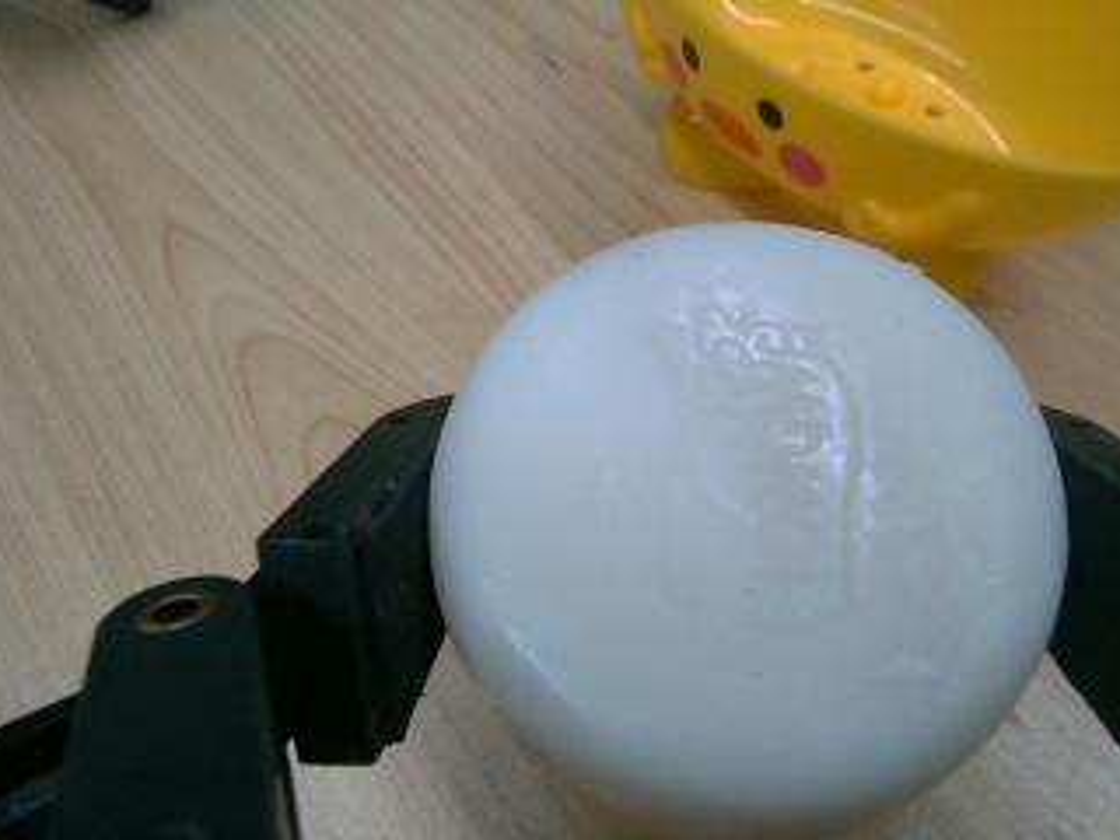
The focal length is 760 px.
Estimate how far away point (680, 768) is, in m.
0.07
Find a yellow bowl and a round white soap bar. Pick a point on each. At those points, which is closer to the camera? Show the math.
Yellow bowl: pixel (981, 106), depth ≈ 16.4 cm
Round white soap bar: pixel (750, 533), depth ≈ 7.1 cm
Comparison: 7.1 < 16.4
Closer: round white soap bar
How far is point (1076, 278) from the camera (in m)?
0.17
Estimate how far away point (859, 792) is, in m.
0.07
